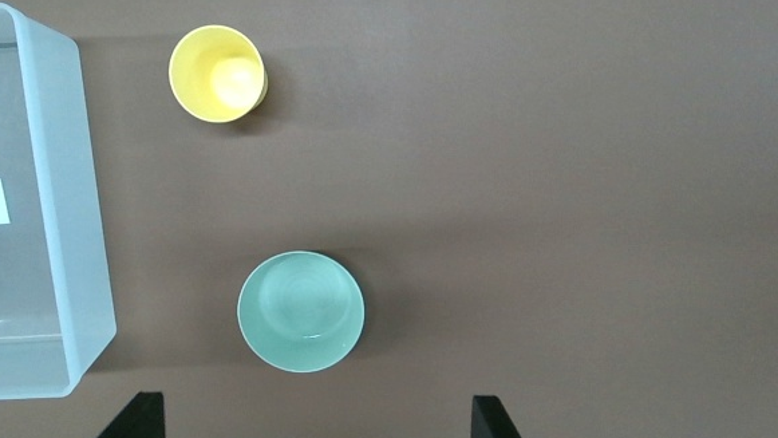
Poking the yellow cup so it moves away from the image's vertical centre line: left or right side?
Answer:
right
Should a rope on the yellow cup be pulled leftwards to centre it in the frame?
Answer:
no
